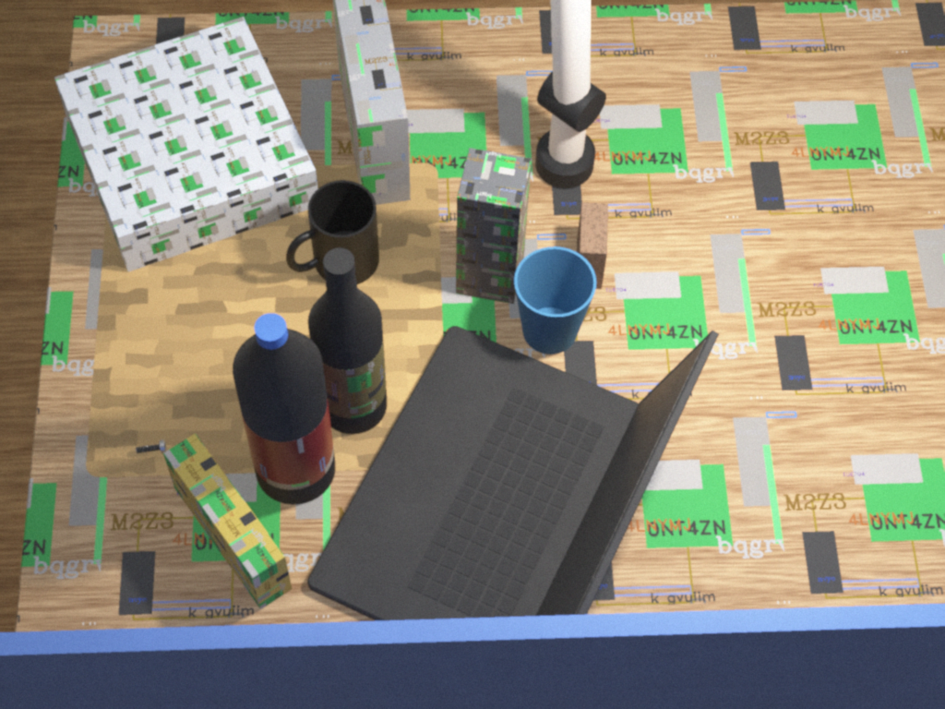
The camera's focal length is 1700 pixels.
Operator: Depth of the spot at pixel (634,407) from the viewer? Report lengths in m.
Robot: 1.90
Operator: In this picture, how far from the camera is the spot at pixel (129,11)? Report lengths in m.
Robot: 3.24
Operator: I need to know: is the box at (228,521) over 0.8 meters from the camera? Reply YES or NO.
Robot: YES
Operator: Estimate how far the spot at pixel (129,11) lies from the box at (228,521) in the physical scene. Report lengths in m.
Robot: 1.76
